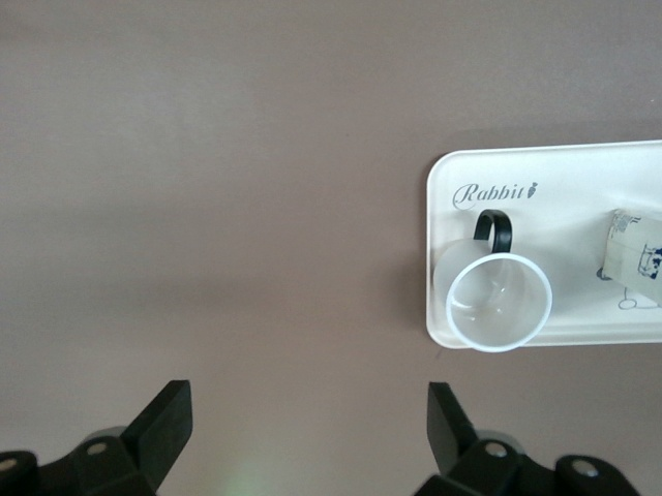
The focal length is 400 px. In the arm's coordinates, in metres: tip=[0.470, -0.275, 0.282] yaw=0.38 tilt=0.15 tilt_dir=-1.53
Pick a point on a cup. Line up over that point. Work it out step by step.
Cup: at (500, 301)
Where the gripper would land: (337, 249)
Gap right in the image ≈ 0.181 m
Gap up in the image ≈ -0.062 m
Image right, in the arm's axes = (cos(yaw), sin(yaw)) = (cos(0.38), sin(0.38)) = (0.929, 0.371)
Image up, in the arm's axes = (-sin(yaw), cos(yaw)) = (-0.371, 0.929)
Move = gap right × image right + gap up × image up = 0.181 × (0.929, 0.371) + (-0.062) × (-0.371, 0.929) = (0.191, 0.010) m
New position = tip + move = (0.470, -0.275) + (0.191, 0.010) = (0.661, -0.265) m
Distance to move = √(0.191² + 0.010²) = 0.191 m
Already lined up (within 0.02 m)? 0.191 ≥ 0.02, so no
